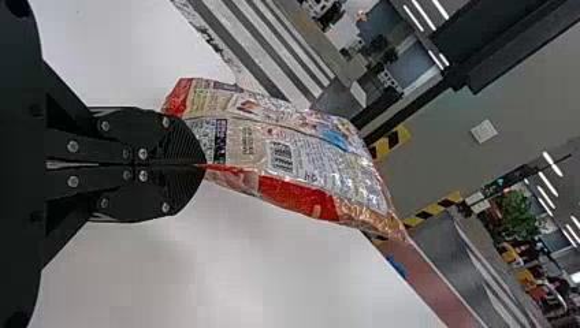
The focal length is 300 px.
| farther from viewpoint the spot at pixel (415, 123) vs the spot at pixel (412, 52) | The spot at pixel (412, 52). |
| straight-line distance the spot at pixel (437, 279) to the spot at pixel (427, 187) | 1.7 meters. |
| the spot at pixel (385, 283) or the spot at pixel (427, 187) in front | The spot at pixel (385, 283). |
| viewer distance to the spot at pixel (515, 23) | 1.1 meters. |
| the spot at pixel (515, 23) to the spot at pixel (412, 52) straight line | 13.2 meters. |
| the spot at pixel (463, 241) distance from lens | 6.0 meters. |
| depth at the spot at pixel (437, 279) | 3.3 meters. |
